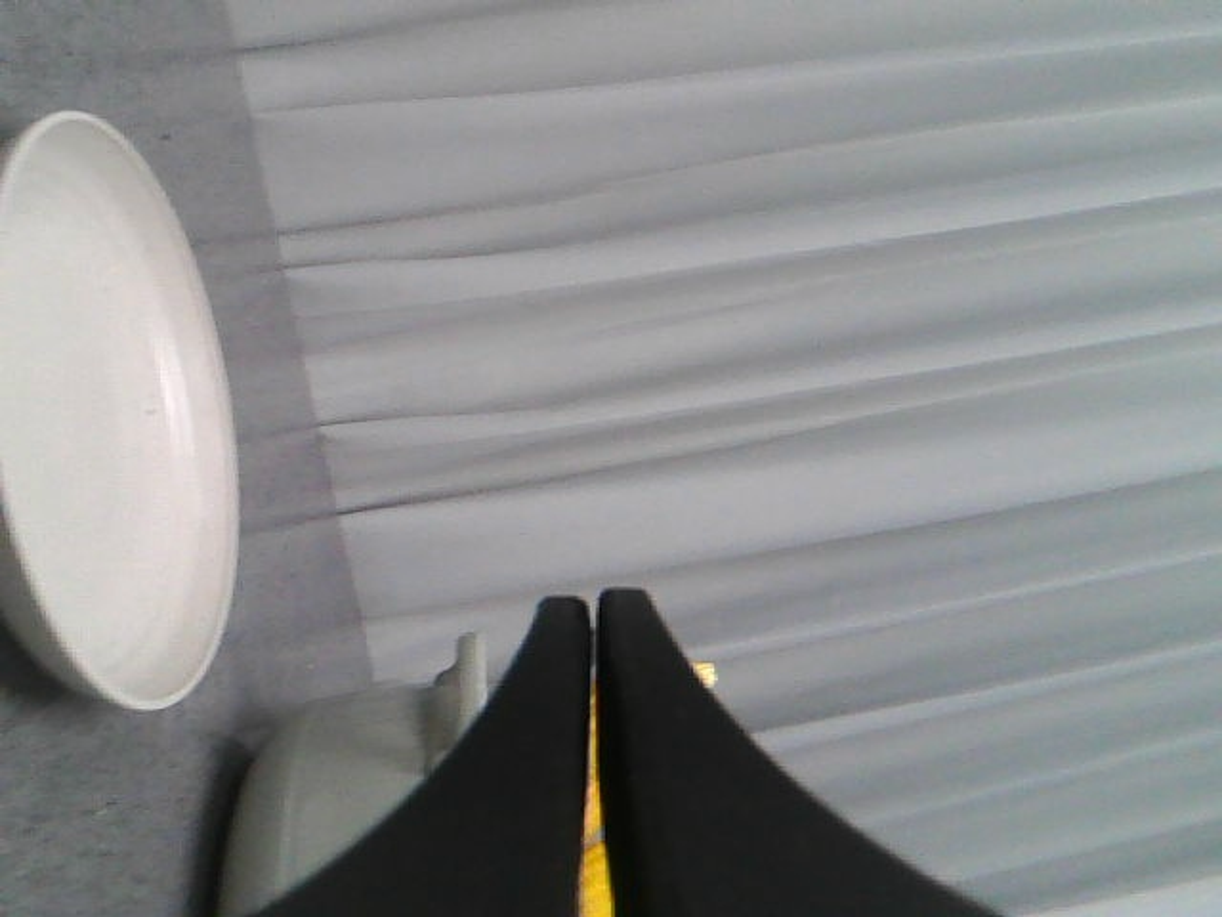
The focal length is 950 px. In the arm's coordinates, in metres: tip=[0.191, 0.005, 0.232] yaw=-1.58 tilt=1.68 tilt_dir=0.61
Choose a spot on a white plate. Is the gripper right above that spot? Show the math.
White plate: at (117, 421)
Going straight down, the gripper lands: left of the picture
Error right in the picture ~ -0.124 m (measured in the arm's xy plane; from this camera angle, the point appears right of the landing spot)
Error up in the picture ~ 0.251 m
Picture right, in the arm's axes = (cos(yaw), sin(yaw)) = (cos(-1.58), sin(-1.58)) = (-0.009, -1.000)
Picture up, in the arm's axes = (-sin(yaw), cos(yaw)) = (1.000, -0.009)
Move = error right * picture right + error up * picture up = -0.124 * (-0.009, -1.000) + 0.251 * (1.000, -0.009) = (0.252, 0.122) m
Target = tip + move = (0.191, 0.005) + (0.252, 0.122) = (0.443, 0.127) m
Distance to move = sqrt(0.252**2 + 0.122**2) = 0.280 m
Lined up (within 0.02 m)? 0.280 >= 0.02, so no
